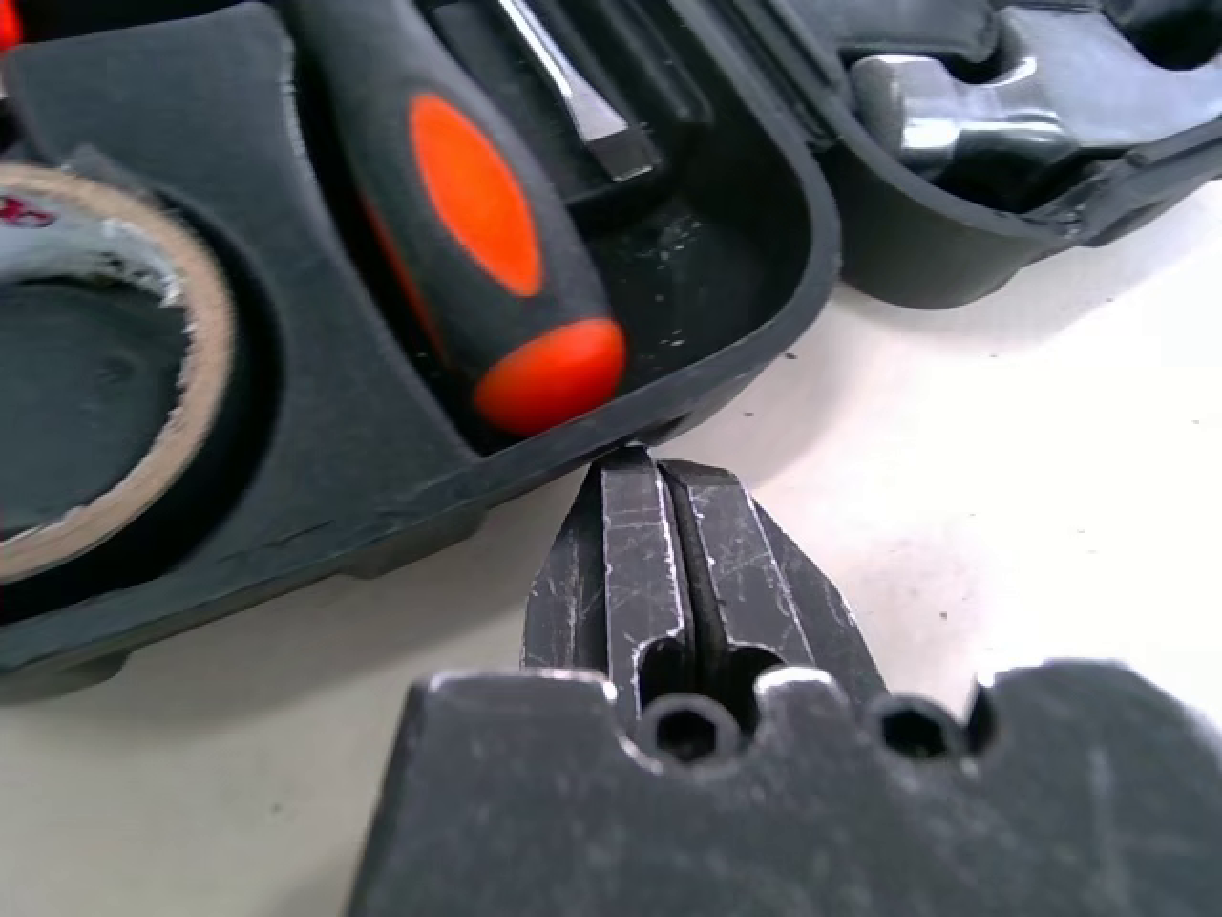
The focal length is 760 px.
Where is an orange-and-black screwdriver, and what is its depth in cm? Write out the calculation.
Location: (478, 234)
Edges: (378, 236), (532, 156)
Apparent span = √((532 − 378)² + (236 − 156)²) = 174 px
Actual span ≈ 2.4 cm
Depth = focal length × actual span ÷ apparent span = 760 × 2.4 ÷ 174 = 10.5 cm
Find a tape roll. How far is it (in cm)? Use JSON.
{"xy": [69, 228], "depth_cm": 9.3}
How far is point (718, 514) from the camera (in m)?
0.08
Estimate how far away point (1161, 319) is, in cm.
15.6
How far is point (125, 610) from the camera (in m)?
0.08
